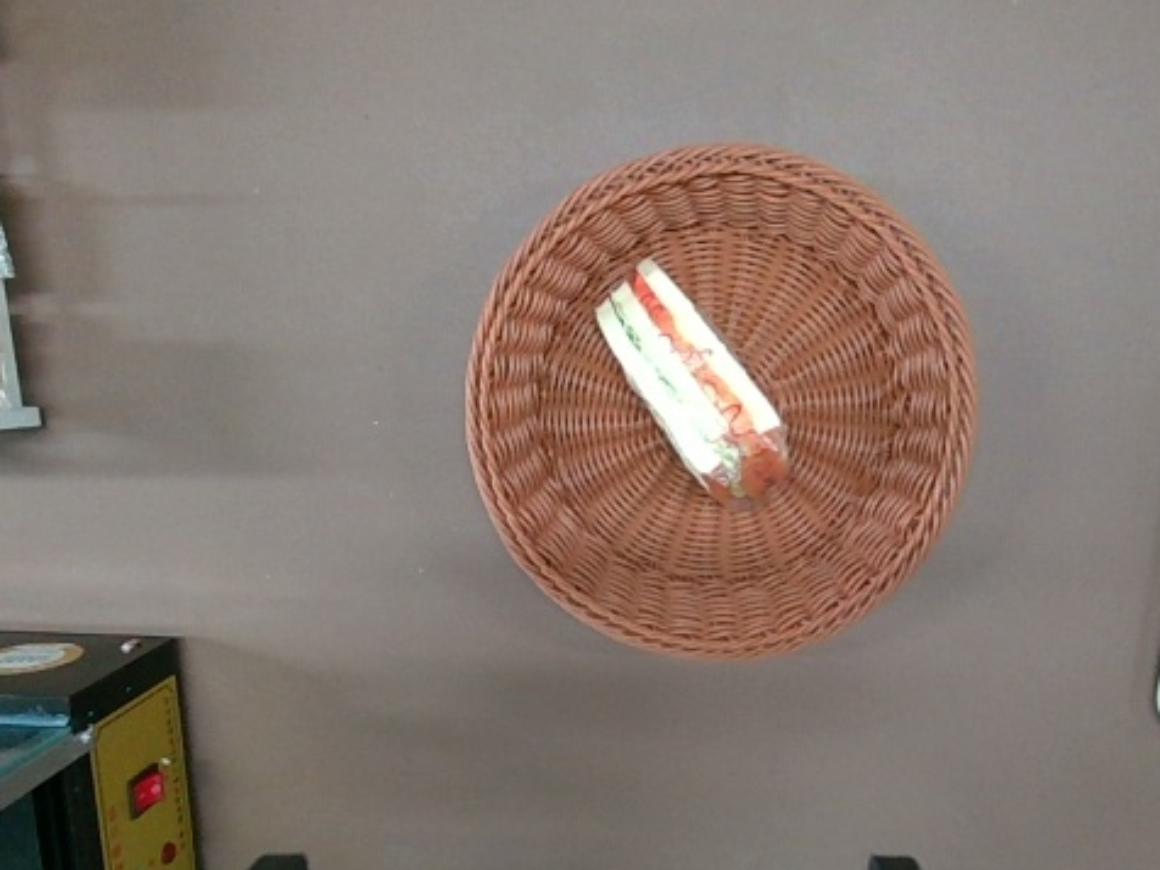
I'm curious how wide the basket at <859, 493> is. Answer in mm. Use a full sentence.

The real-world width of the basket at <859, 493> is close to 291 mm.

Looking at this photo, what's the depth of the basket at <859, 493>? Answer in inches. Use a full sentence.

The camera sees the basket at <859, 493> at a depth of 23.4 in.

